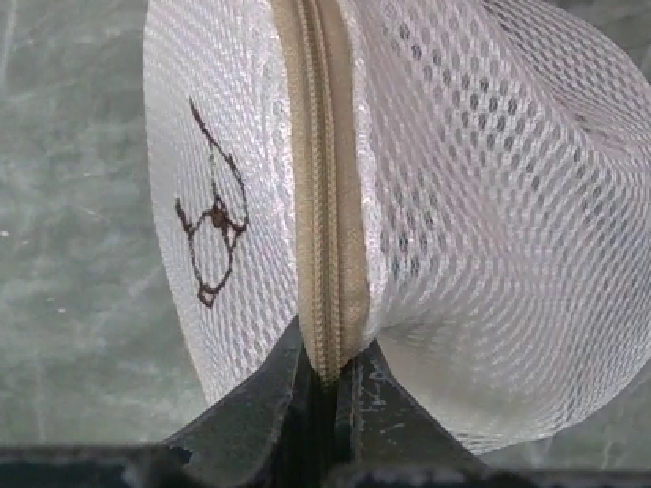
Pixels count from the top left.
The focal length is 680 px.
The range from the camera to the spot at pixel [424, 310] is 5 inches.
The picture puts the spot at pixel [593, 122] at a depth of 6 inches.
A straight line from the spot at pixel [317, 156] to the spot at pixel [382, 400] would be 2 inches long.
Compared with the spot at pixel [382, 400], the spot at pixel [317, 156] is farther from the lens by 1 inch.
From the viewpoint of this photo, the spot at pixel [103, 70] is 12 inches away.
